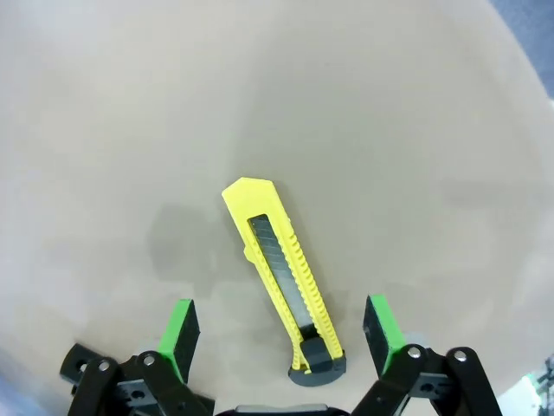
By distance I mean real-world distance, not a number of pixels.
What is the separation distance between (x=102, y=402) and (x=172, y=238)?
93mm

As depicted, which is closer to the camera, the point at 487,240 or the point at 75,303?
the point at 487,240

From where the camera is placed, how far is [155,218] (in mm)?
150

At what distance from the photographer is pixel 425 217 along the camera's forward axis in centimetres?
14.9

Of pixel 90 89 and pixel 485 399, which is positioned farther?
pixel 90 89

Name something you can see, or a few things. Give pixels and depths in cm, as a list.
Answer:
- yellow cutter (280, 269): 15.4 cm

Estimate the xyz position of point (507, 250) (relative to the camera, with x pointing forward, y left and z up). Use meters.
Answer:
(0.158, -0.143, -0.023)

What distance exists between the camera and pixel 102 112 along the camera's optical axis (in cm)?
12.7

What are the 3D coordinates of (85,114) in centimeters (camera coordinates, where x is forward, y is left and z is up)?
(12.7, 9.3, 4.8)

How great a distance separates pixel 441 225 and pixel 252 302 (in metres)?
0.111

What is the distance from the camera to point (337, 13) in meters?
0.111

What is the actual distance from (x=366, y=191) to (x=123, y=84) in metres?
0.123

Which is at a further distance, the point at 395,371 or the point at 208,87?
the point at 208,87

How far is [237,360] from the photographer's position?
19.3 cm

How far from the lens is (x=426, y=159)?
0.137 meters

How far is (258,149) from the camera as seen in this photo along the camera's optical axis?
136 mm

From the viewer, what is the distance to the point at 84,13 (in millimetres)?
106

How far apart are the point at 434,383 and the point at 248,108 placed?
0.127 metres
